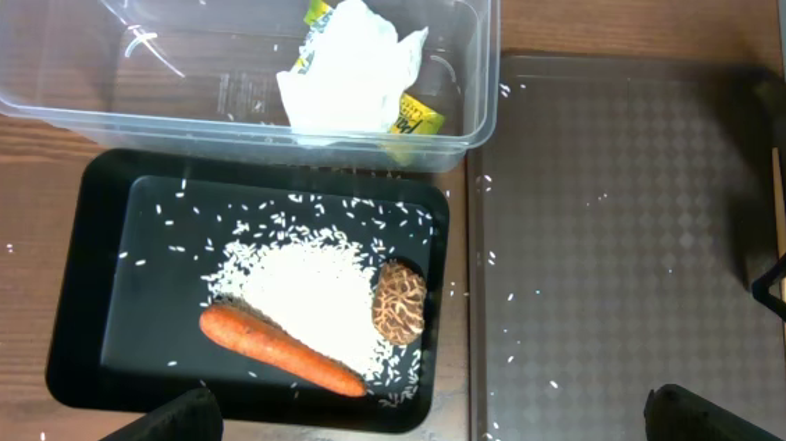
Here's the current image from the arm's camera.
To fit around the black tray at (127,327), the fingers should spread 277 millimeters.
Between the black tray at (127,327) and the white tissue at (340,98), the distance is 245 millimeters.
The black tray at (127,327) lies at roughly 353 millimeters from the camera.
